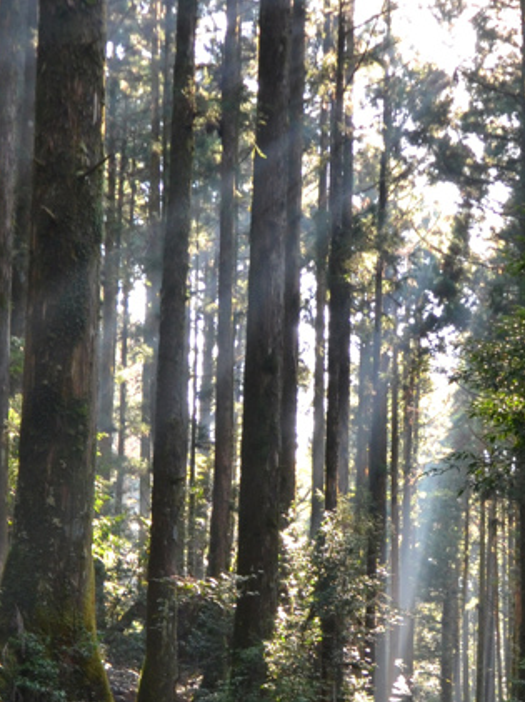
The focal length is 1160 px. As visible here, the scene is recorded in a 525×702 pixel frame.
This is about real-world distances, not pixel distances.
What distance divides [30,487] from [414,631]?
57.1 metres

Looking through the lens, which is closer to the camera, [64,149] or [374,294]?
[64,149]

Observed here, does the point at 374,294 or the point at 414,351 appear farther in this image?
the point at 414,351

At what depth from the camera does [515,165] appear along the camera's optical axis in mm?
27355

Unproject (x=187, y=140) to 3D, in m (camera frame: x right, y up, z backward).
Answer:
(-0.83, 2.38, -14.10)

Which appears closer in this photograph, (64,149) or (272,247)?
(64,149)

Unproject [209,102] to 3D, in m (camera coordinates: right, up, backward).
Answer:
(-0.71, 3.49, -17.47)

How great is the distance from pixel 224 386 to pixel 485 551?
28799 mm

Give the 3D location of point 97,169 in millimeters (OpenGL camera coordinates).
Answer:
(-1432, 1570, -10869)

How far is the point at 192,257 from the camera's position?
4025 cm

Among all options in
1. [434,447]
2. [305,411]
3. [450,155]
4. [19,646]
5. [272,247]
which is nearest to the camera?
[19,646]

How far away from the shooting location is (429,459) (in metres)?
67.4

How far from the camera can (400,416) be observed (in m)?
45.3

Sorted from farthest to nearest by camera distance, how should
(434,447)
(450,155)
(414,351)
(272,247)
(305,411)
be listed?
(434,447) → (305,411) → (414,351) → (450,155) → (272,247)

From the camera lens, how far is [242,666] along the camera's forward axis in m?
14.8

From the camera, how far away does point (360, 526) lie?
22035 mm

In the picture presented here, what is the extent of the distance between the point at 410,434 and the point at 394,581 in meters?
6.12

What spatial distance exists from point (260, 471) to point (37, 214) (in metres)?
5.90

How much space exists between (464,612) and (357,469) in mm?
30846

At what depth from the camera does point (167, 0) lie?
31660 mm

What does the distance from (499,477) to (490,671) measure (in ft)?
183

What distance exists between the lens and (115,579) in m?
22.1

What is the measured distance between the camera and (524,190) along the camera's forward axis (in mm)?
26127
